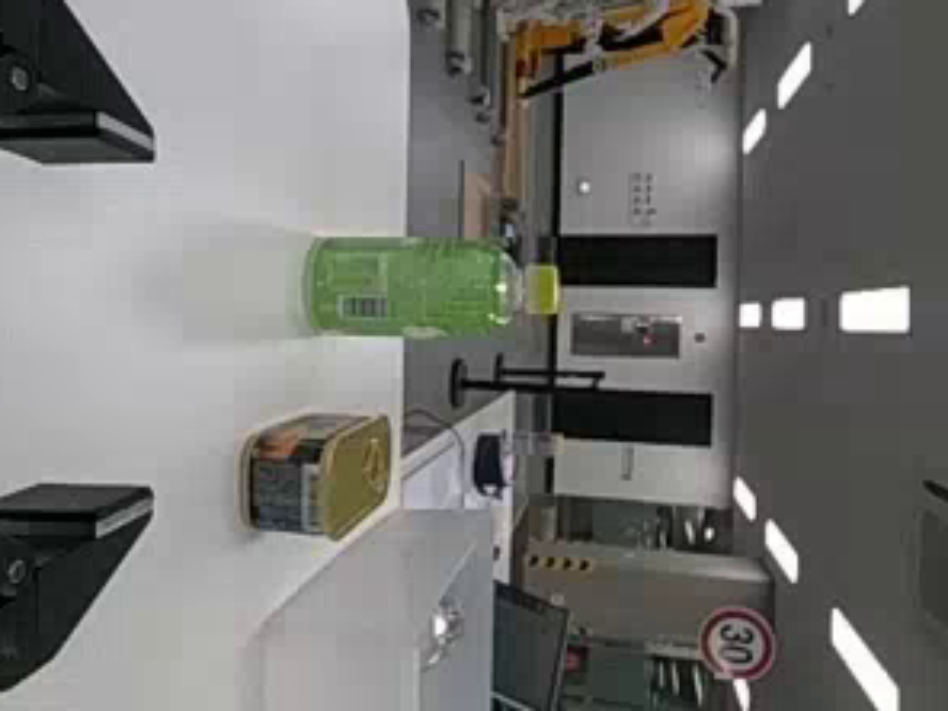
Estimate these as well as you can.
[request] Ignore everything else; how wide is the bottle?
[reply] approx. 0.055 m
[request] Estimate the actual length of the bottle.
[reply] approx. 0.152 m
